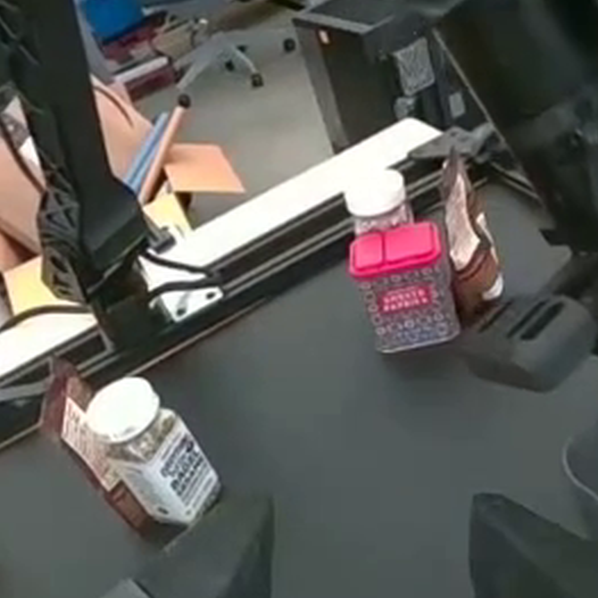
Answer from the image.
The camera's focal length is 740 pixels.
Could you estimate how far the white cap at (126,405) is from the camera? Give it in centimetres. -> approximately 45.8 cm
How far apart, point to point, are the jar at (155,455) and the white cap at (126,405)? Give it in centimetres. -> approximately 3.7 cm
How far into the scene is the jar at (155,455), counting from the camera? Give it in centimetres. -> approximately 46.5 cm
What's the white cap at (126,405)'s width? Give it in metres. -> approximately 0.044 m
